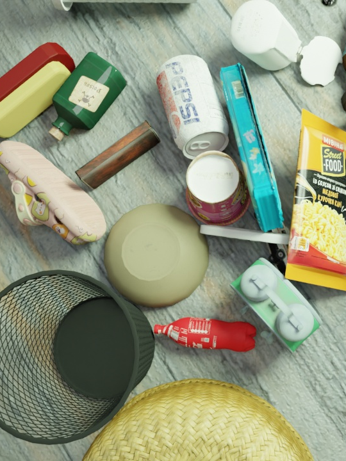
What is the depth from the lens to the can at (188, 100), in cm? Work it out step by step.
Opposite edges: (176, 56), (207, 151)
Real size across the line of sight ≈ 14.1 cm
Size in pixels = √((207 − 176)² + (151 − 56)²) = 100 px
Focal length ≈ 590 px
Distance = focal length × real size ÷ size in pixels = 590 × 14.1 ÷ 100 = 83.2 cm
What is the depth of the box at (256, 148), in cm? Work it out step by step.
Opposite edges: (229, 65), (274, 230)
Real size across the line of sight ≈ 22.9 cm
Size in pixels = √((274 − 229)² + (230 − 65)²) = 171 px
Distance = focal length × real size ÷ size in pixels = 590 × 22.9 ÷ 171 = 79.0 cm
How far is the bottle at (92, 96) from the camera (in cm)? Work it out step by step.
Opposite edges: (111, 64), (53, 136)
Real size across the line of sight ≈ 13.6 cm
Size in pixels = √((111 − 53)² + (136 − 64)²) = 92 px
Distance = focal length × real size ÷ size in pixels = 590 × 13.6 ÷ 92 = 87.2 cm
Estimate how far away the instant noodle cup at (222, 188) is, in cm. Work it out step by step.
Opposite edges: (217, 151), (218, 225)
Real size across the line of sight ≈ 10.3 cm
Size in pixels = √((218 − 217)² + (225 − 151)²) = 74 px
Distance = focal length × real size ÷ size in pixels = 590 × 10.3 ÷ 74 = 82.1 cm
